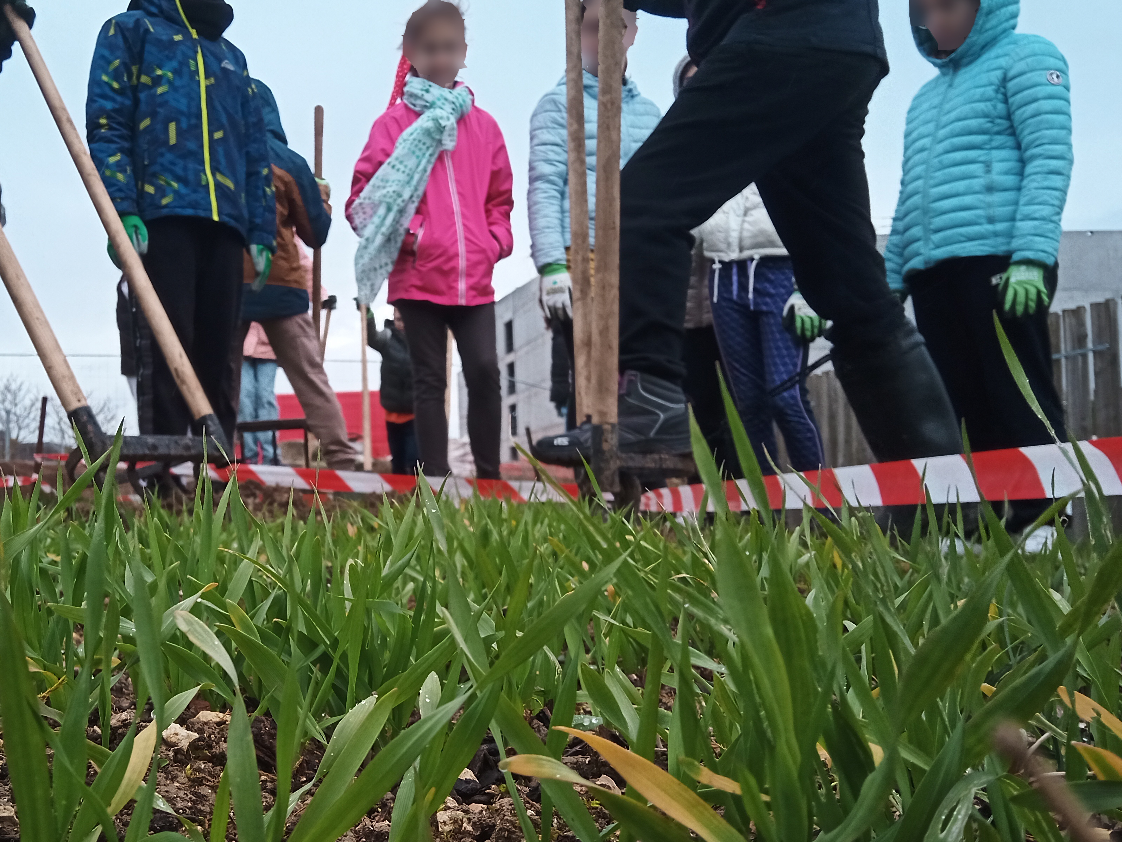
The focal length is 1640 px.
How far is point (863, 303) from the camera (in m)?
3.026
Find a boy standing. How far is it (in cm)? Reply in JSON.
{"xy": [185, 157], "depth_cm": 384.3}
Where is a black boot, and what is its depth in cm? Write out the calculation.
Pixel: (635, 424)
Opposite edges: (532, 455), (685, 404)
Span in pixels = sqrt((685 - 532)**2 + (455 - 404)**2) = 161 px
Real span ~ 29.9 cm
Distance = focal length * real span / span in pixels = 1640 * 29.9 / 161 = 304.6 cm
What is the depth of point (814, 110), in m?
2.911
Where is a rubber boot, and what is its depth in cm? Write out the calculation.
Pixel: (899, 398)
Opposite edges: (867, 347), (934, 457)
Span in pixels = sqrt((934 - 867)**2 + (457 - 347)**2) = 129 px
Real span ~ 23.9 cm
Distance = focal length * real span / span in pixels = 1640 * 23.9 / 129 = 303.8 cm
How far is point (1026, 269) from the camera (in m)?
3.371
